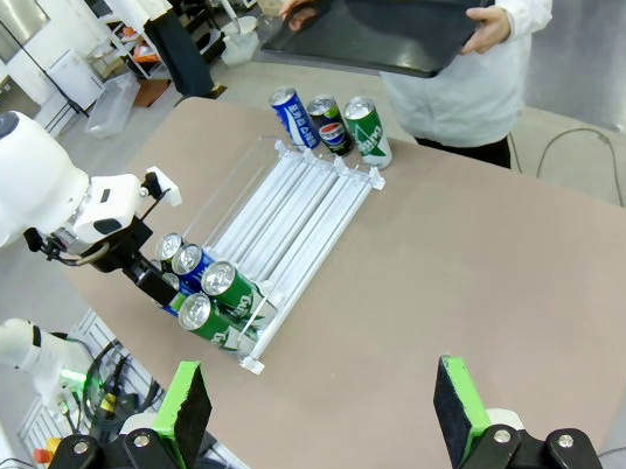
**Question:** Measure the straight-line distance from the surface at (255,440) to the surface at (46,372).
a) 13.0 in
b) 24.0 in
**Answer:** b)

**Question:** Where along the depth axis is the surface at (255,440), counting from the camera?
a) 22.2 in
b) 5.5 in
c) 13.9 in
d) 8.7 in
**Answer:** a)

**Question:** What's the distance from my viewpoint to the surface at (74,354)?
a) 53.8 in
b) 36.1 in
c) 80.1 in
**Answer:** b)

**Question:** Tell me the distance between the camera and the surface at (238,159).
a) 35.2 in
b) 19.8 in
**Answer:** a)

**Question:** Of the surface at (301,375) and the surface at (581,56), which has the smaller depth?
a) the surface at (581,56)
b) the surface at (301,375)
**Answer:** b)

**Question:** How far is the surface at (74,354) away from the surface at (581,56)?
a) 274.3 in
b) 99.8 in
c) 60.2 in
d) 165.4 in
**Answer:** b)

**Question:** Say whether the surface at (115,42) sits closer to the lens than the surface at (46,372) does.
a) Yes
b) No
**Answer:** b)

